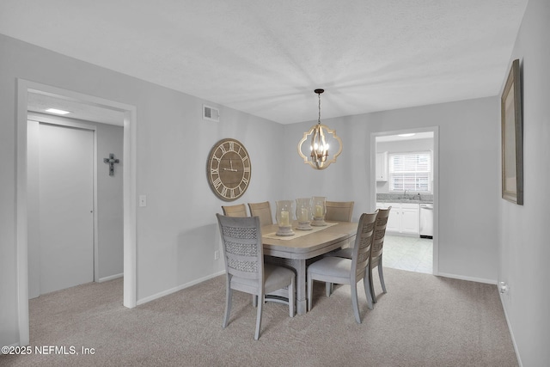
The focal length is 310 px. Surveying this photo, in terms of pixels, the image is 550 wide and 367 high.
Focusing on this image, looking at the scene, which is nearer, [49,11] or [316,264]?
[49,11]

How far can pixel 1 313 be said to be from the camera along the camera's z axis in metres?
2.21

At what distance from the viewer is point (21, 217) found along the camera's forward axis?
2.31 meters

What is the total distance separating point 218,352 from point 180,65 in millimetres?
2443

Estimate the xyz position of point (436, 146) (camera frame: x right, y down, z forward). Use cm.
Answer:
(216, -49, 415)

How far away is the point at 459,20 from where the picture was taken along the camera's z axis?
2.03 m

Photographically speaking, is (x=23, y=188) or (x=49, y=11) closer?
(x=49, y=11)

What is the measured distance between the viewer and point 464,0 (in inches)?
71.4

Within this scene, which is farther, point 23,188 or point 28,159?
point 28,159

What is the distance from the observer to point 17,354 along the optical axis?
2242 mm

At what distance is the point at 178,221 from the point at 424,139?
598 centimetres

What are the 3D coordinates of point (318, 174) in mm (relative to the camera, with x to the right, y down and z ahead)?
(730, -145, 5219)

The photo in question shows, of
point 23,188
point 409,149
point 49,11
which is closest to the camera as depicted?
point 49,11

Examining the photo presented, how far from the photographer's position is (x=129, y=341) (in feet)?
7.96

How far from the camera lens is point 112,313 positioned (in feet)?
9.73

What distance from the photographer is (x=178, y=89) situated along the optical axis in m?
3.58

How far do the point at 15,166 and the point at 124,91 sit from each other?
118 cm

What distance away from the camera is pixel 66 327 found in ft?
8.73

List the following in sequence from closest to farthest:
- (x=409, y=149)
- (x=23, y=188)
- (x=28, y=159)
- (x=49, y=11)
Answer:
(x=49, y=11)
(x=23, y=188)
(x=28, y=159)
(x=409, y=149)

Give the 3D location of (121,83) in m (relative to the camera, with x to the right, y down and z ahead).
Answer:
(-1.50, -0.98, 3.04)

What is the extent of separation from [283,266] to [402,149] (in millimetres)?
5585

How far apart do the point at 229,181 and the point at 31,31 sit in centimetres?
263

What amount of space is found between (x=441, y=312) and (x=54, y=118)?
4.68 metres
